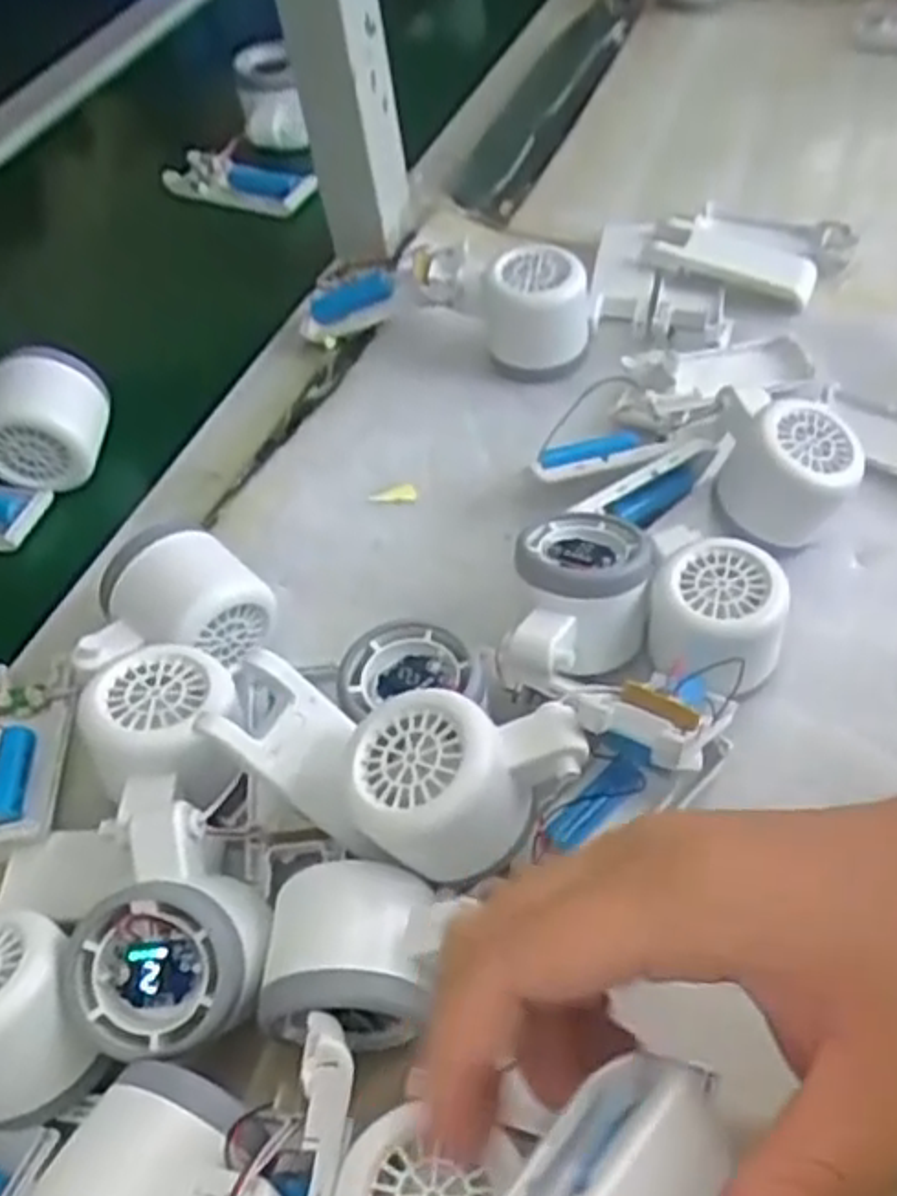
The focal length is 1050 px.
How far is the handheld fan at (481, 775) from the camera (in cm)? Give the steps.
Endpoints: (348, 758), (588, 758)
Actual size ≈ 8.5 cm
Size in pixels = 588 - 348 = 240 px
Depth = focal length · actual size / size in pixels = 1050 · 8.5 / 240 = 37.2 cm
